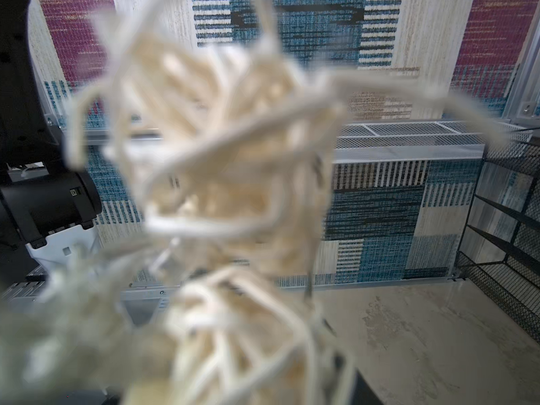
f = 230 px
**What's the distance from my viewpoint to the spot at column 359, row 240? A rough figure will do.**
Around 65 cm.

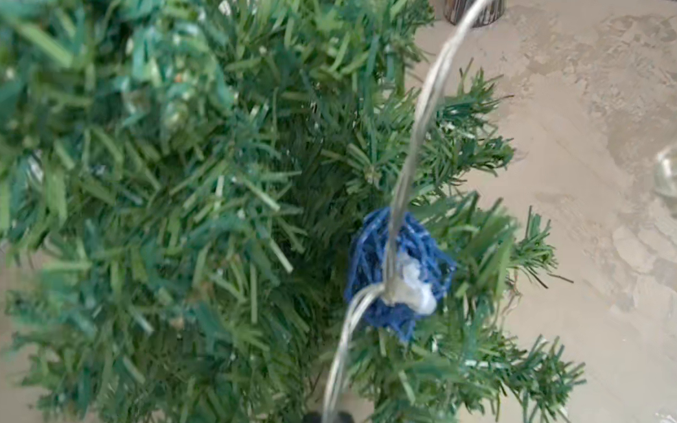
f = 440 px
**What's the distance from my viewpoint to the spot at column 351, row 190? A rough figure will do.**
Around 16 cm.

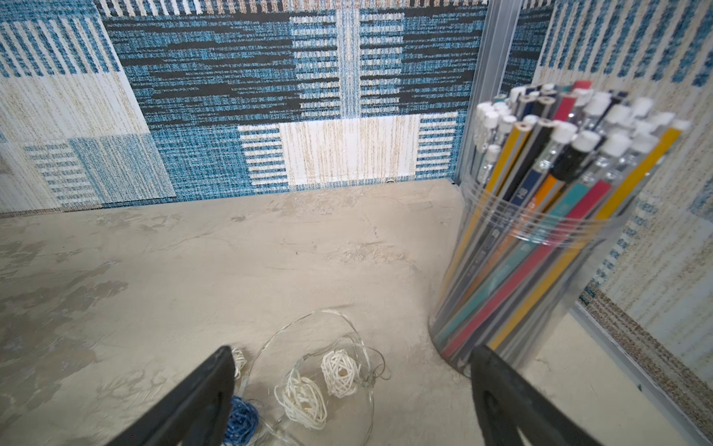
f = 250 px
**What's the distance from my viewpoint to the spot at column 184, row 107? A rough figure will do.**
Around 41 cm.

